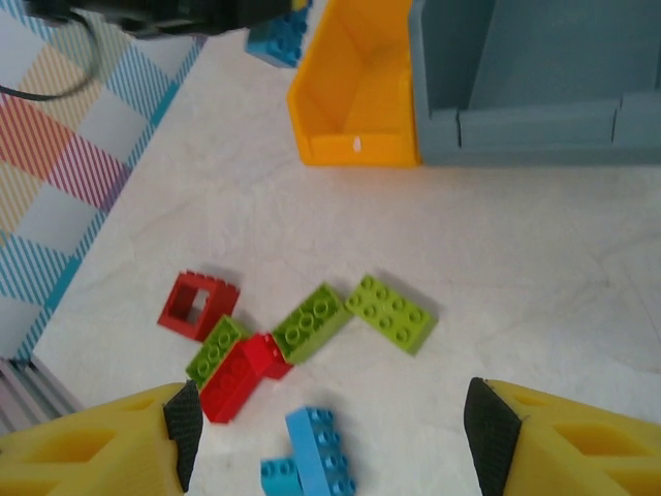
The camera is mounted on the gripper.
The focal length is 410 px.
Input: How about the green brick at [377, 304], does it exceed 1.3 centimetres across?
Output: yes
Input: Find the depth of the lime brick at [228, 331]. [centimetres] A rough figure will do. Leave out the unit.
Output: 37
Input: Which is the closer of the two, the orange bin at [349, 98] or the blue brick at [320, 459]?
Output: blue brick
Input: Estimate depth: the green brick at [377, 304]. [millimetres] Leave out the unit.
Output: 303
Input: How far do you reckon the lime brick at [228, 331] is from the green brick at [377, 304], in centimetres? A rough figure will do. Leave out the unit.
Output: 15
